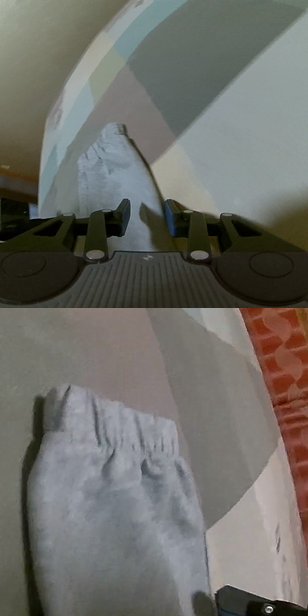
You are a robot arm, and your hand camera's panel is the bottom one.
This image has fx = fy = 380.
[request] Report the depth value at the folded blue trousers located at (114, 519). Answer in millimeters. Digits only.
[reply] 161
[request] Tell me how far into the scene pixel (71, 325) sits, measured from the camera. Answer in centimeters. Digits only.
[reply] 17.4
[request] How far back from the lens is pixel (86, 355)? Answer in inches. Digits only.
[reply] 7.1
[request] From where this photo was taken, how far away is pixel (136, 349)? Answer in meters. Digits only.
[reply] 0.236
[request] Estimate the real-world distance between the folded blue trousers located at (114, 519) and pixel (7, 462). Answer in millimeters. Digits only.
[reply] 57
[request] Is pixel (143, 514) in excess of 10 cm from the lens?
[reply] Yes.
